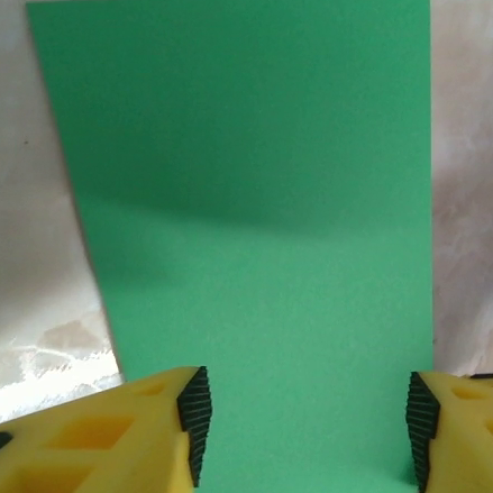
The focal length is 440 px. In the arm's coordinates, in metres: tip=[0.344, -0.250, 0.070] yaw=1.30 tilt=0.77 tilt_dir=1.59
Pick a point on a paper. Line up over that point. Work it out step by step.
Paper: pixel (257, 181)
Where the gripper would land: (204, 321)
Offset right in the picture ≈ 0.014 m
Offset up in the picture ≈ 0.039 m
Picture right, in the arm's axes = (cos(yaw), sin(yaw)) = (cos(1.30), sin(1.30)) = (0.267, 0.964)
Picture up, in the arm's axes = (-sin(yaw), cos(yaw)) = (-0.964, 0.267)
Move = offset right × picture right + offset up × picture up = 0.014 × (0.267, 0.964) + 0.039 × (-0.964, 0.267) = (-0.034, 0.024) m
Target = tip + move = (0.344, -0.250) + (-0.034, 0.024) = (0.310, -0.226) m
Distance to move = √((-0.034)² + 0.024²) = 0.042 m
Lined up before moving (within 0.02 m)? 0.042 ≥ 0.02, so no
